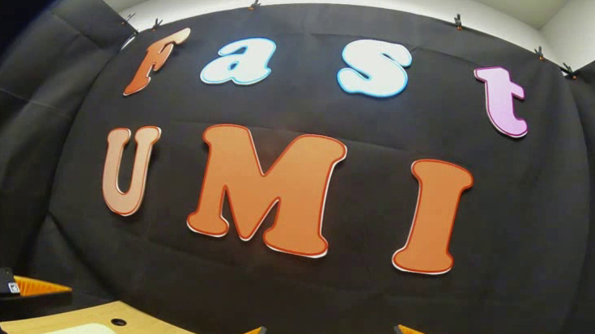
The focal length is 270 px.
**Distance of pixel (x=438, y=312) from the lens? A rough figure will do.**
45 centimetres.

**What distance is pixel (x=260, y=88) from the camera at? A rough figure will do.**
64 centimetres.

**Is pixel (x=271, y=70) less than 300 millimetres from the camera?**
No.

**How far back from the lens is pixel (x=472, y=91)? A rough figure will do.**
55 centimetres.

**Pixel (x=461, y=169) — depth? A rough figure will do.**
51 centimetres.

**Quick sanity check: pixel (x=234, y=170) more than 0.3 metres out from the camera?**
Yes.

